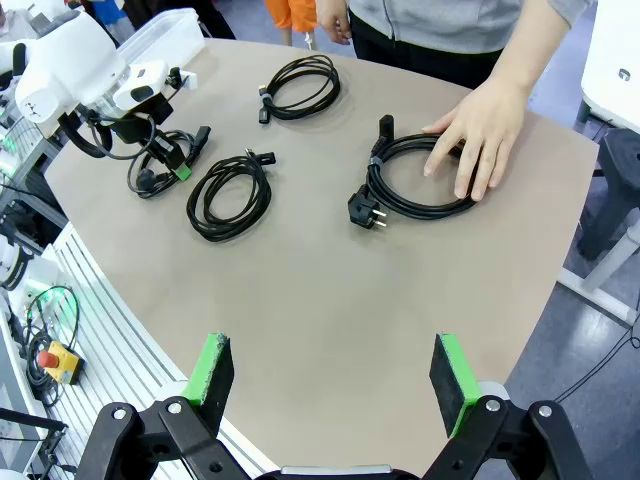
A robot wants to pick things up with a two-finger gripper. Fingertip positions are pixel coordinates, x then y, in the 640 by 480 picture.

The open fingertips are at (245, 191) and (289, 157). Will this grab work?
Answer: Yes

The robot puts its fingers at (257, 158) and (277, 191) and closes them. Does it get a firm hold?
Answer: No

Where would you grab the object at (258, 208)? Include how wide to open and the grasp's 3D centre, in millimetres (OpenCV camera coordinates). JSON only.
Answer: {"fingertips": [[192, 233], [217, 210]], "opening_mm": 54, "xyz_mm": [-180, -38, 538]}

